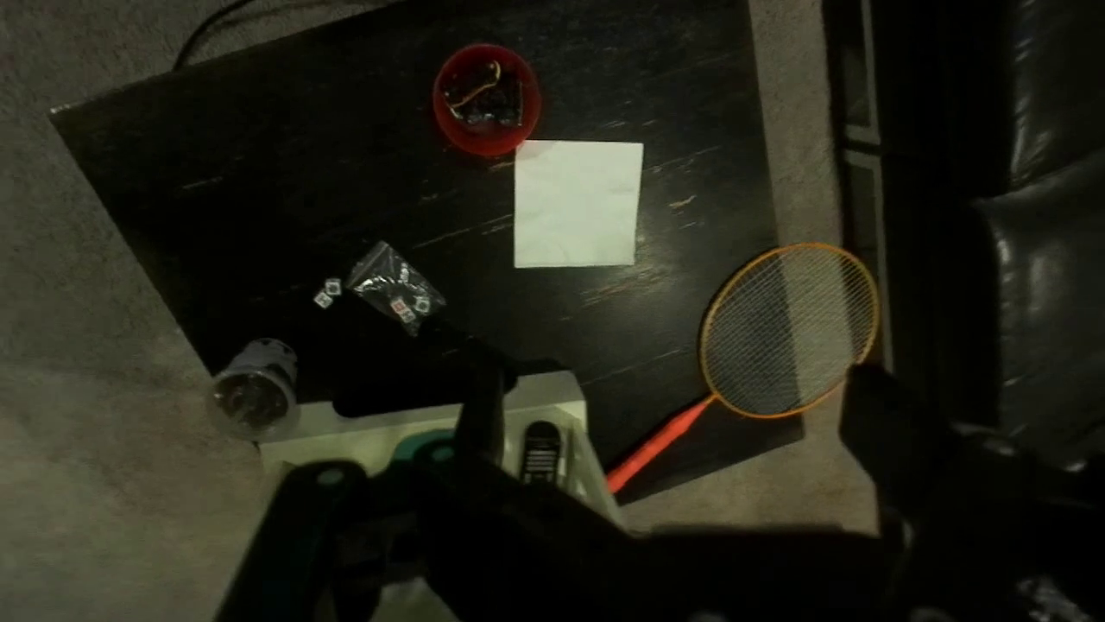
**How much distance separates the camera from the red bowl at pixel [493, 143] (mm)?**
745 millimeters

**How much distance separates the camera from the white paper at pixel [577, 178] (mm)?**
818 millimeters

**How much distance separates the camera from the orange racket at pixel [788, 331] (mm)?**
973 millimeters

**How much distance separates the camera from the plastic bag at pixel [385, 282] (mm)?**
818 millimeters

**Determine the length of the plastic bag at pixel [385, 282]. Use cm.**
11.0 centimeters

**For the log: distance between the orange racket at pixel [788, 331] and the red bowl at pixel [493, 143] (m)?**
0.538 meters

